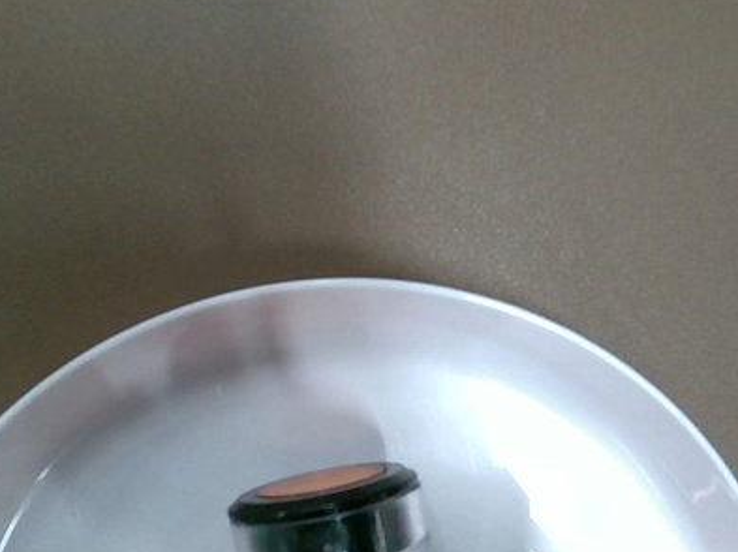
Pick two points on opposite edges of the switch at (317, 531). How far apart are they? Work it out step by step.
Actual size ~ 3.4 cm
Edge pixels: (236, 548), (424, 510)
Apparent size = sqrt((424 - 236)**2 + (548 - 510)**2) = 192 px
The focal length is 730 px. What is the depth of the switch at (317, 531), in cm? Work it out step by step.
Depth = focal length * actual size / apparent size = 730 * 3.4 / 192 = 12.9 cm
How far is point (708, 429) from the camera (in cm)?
16.0
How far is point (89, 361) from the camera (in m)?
0.13
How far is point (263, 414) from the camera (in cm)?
14.2
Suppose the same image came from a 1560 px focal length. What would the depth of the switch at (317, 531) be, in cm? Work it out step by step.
Depth = focal length * actual size / apparent size = 1560 * 3.4 / 192 = 27.6 cm
